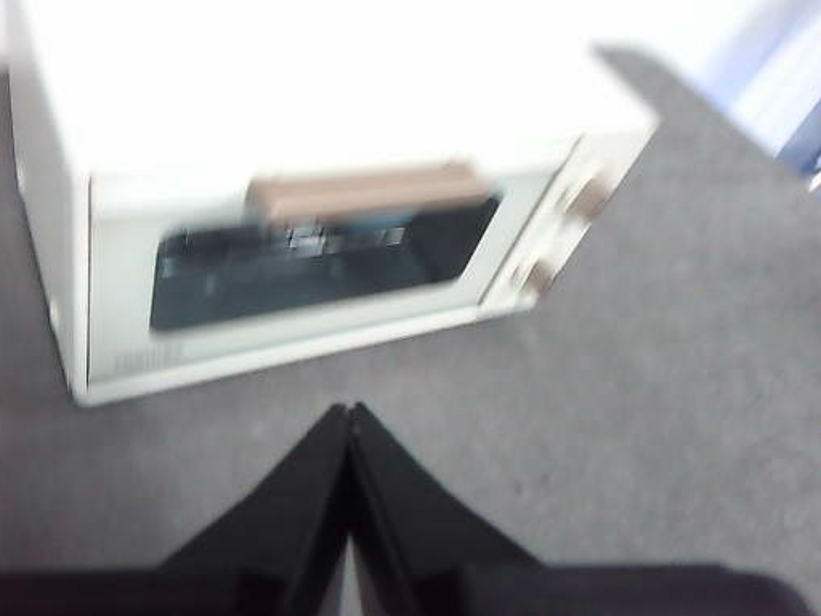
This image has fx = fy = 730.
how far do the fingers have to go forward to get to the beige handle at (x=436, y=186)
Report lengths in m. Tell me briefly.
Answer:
Approx. 0.278 m.
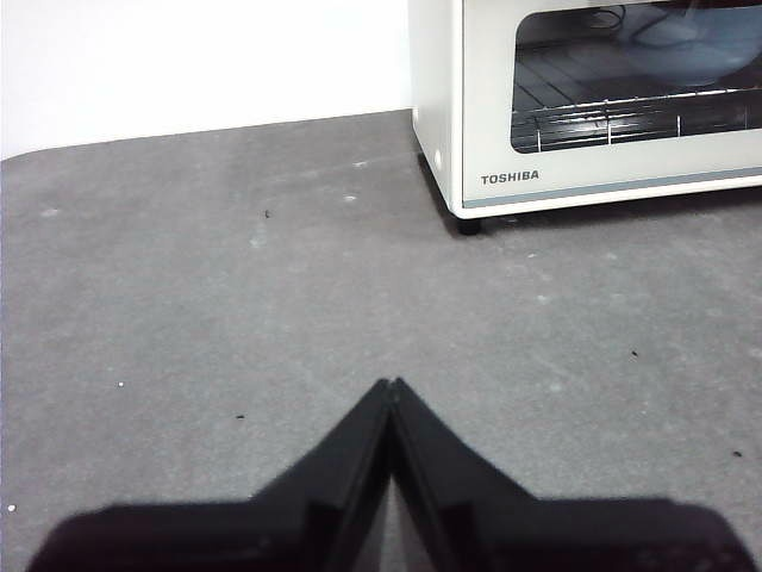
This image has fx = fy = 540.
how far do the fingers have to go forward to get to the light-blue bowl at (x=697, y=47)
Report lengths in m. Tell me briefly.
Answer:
Approx. 0.277 m.
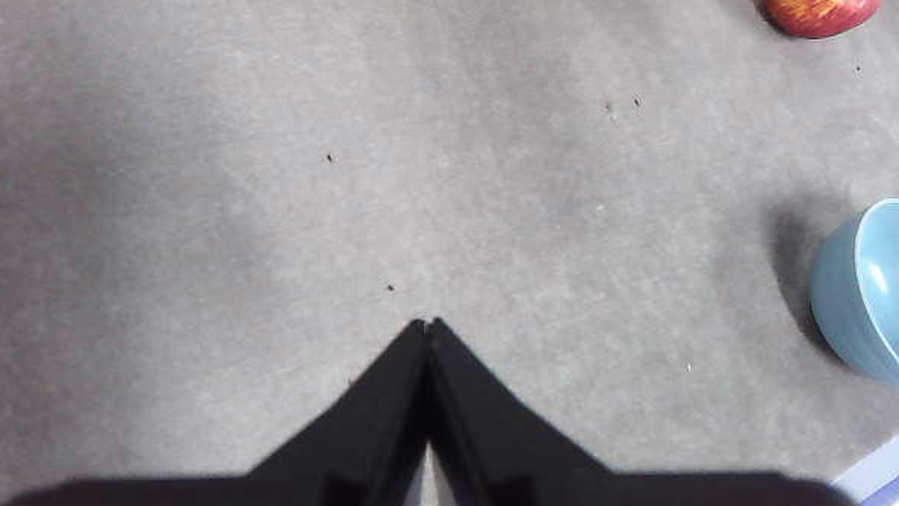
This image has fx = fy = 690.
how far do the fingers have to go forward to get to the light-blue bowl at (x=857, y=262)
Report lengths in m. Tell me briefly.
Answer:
Approx. 0.257 m.
